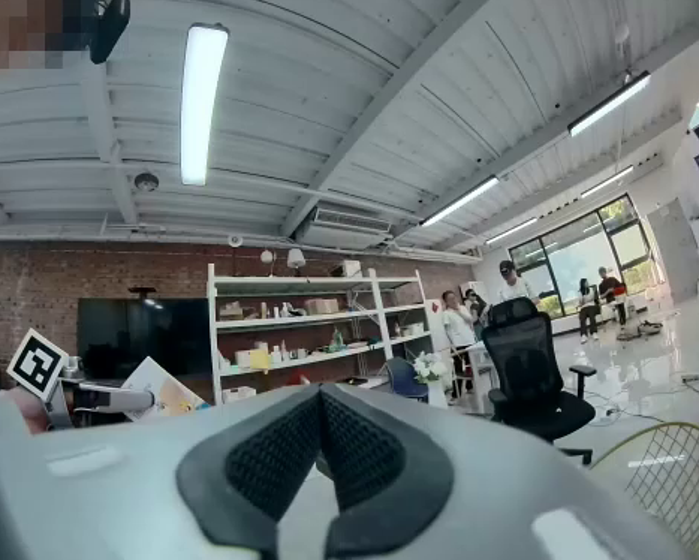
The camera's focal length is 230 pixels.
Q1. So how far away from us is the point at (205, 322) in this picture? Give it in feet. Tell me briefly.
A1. Its depth is about 5.9 feet.

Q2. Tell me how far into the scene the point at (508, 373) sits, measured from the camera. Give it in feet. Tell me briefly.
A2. Approximately 4.4 feet.

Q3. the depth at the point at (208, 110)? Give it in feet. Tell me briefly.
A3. It's 3.2 feet away.

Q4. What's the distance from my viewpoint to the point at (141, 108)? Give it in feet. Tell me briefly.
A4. It's roughly 3.2 feet from the lens.

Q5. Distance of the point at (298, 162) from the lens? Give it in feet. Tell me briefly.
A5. Somewhere near 6.7 feet.

